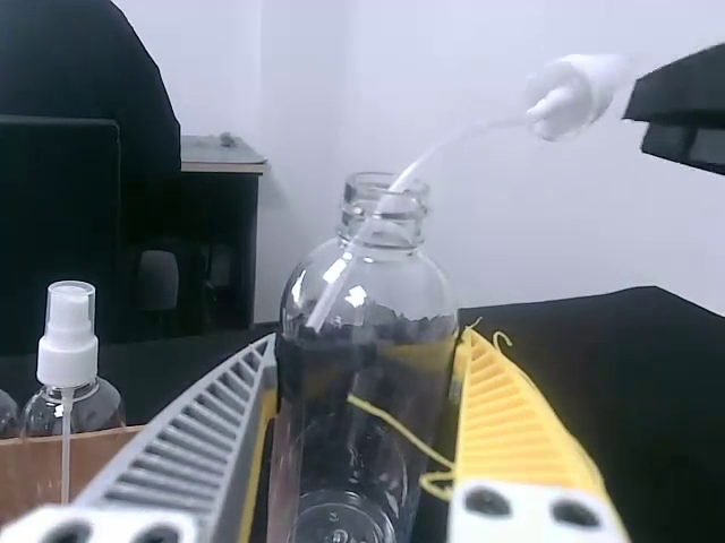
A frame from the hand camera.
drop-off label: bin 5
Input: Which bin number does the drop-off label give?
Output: Bin 5
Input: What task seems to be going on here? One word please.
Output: Assembly
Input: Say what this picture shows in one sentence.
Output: A gripper with one grey and one yellow finger is around a clear open bottle while a white spray top with a thin tube is held above it.
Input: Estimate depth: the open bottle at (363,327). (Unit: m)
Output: 0.11m
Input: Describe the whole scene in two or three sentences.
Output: A clear plastic bottle stands between two ribbed gripper fingers, with a white sprayer's tube reaching into its neck from the upper right. Another clear bottle with a white spray top is at the left by a brown box-like edge. Behind them are black-covered surfaces, a dark chair-like shape and a plain white wall.
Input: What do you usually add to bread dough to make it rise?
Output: Yeast
